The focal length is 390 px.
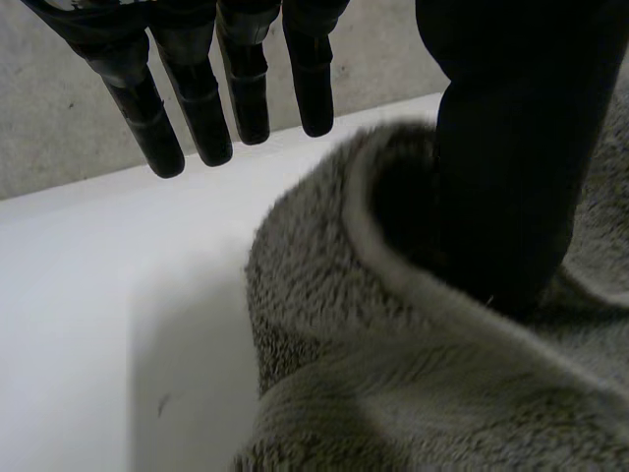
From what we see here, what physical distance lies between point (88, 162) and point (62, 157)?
0.108 feet

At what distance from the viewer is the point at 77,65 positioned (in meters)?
0.513

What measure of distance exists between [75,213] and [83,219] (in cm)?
2.3

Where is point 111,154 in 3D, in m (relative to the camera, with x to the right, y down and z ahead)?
(-0.300, -0.124, 0.565)

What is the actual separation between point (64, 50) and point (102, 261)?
311 mm

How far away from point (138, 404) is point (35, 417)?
69mm

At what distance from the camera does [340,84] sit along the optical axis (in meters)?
0.671

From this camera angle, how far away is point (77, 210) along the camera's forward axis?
477 mm

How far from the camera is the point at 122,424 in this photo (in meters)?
0.260

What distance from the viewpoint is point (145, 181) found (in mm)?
531

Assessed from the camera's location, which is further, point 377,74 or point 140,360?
point 377,74

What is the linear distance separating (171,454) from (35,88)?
0.508m

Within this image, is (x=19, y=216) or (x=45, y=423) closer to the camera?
(x=45, y=423)

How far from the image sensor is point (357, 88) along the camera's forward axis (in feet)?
2.251

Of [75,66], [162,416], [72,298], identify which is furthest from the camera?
[75,66]

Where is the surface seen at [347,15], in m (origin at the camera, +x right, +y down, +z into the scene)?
(0.053, -0.371, 0.634)

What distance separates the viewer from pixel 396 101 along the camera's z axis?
727mm

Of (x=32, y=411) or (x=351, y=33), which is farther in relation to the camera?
(x=351, y=33)

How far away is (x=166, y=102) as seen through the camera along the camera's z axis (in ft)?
1.872

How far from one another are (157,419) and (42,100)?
47.2 cm

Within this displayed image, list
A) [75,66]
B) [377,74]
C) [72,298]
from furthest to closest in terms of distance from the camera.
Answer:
1. [377,74]
2. [75,66]
3. [72,298]

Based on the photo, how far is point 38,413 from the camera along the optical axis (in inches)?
10.57

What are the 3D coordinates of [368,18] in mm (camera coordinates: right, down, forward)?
(89, -375, 650)
